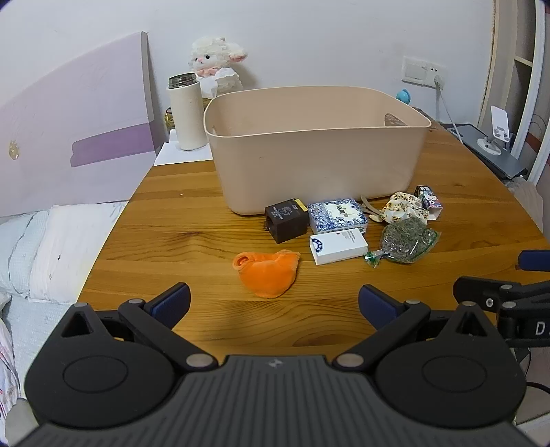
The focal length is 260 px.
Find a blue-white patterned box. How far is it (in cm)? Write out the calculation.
Position in the image: (337, 215)
Endpoints: (309, 217), (364, 215)
Apparent span = sqrt((364 - 309)^2 + (217 - 215)^2) = 55 px
True span: about 6.6 cm
Distance = focal length * true span / apparent span = 260 * 6.6 / 55 = 31.2 cm
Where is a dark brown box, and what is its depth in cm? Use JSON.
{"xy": [285, 220], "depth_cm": 28.0}
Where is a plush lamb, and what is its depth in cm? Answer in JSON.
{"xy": [217, 65], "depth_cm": 55.8}
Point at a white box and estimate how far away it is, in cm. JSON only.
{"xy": [339, 246], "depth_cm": 27.0}
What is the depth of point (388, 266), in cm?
26.4
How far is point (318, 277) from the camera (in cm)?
26.0
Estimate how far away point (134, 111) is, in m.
0.630
